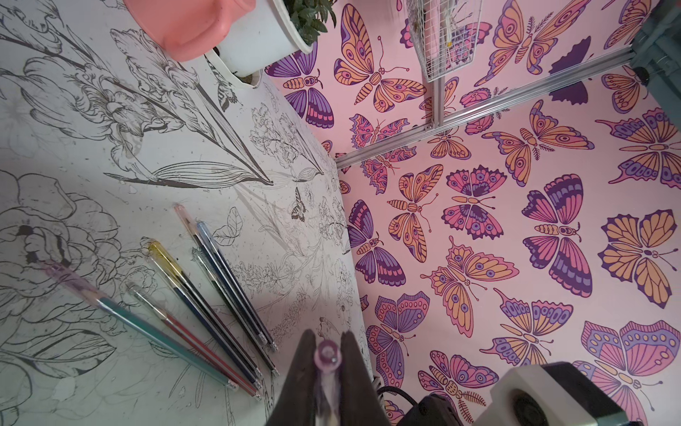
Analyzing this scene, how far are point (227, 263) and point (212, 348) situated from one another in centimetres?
9.1

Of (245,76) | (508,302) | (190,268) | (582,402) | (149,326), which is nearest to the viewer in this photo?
(582,402)

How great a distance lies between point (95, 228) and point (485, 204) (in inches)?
34.82

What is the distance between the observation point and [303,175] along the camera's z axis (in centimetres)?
61.5

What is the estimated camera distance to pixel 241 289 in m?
0.310

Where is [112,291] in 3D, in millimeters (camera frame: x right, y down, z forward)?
(-173, 62, 190)

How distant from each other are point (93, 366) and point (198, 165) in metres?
0.206

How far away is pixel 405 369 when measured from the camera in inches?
28.74

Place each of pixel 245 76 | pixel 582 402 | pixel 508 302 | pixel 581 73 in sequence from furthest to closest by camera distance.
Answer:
pixel 581 73, pixel 508 302, pixel 245 76, pixel 582 402

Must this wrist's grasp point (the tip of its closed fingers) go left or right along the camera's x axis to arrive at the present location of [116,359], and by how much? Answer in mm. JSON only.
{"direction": "left", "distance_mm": 162}

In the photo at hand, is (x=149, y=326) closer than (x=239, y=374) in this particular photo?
Yes

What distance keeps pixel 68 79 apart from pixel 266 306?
1.016 feet

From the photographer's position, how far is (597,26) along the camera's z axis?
2.027 feet

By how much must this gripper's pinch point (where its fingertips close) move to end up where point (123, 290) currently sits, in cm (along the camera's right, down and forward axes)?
(-17.0, 1.3, 10.2)

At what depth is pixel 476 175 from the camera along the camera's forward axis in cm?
78.8

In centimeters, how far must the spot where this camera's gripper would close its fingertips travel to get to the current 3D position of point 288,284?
34.4

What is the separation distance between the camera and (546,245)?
666 millimetres

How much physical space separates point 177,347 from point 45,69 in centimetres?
24.0

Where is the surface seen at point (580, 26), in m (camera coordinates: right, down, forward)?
(0.647, -0.437, 0.612)

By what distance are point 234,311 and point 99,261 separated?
5.71 inches

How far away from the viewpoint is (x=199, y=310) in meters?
0.248

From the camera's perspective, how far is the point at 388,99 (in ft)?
2.482

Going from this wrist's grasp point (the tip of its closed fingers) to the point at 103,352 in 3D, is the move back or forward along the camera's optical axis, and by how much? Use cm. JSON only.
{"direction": "forward", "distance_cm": 8.0}

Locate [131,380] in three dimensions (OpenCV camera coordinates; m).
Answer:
(-0.154, 0.126, 0.186)

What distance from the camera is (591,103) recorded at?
70.4 cm

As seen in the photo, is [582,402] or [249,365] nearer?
[582,402]

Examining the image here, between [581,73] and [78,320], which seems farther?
[581,73]
